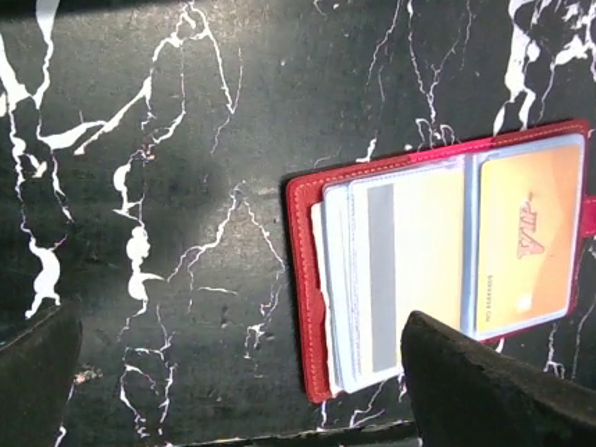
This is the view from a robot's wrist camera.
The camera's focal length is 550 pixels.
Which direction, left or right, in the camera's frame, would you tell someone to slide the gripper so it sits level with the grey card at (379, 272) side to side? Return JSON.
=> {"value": "right"}
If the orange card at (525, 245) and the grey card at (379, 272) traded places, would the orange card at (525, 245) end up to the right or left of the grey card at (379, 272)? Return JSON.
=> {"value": "left"}
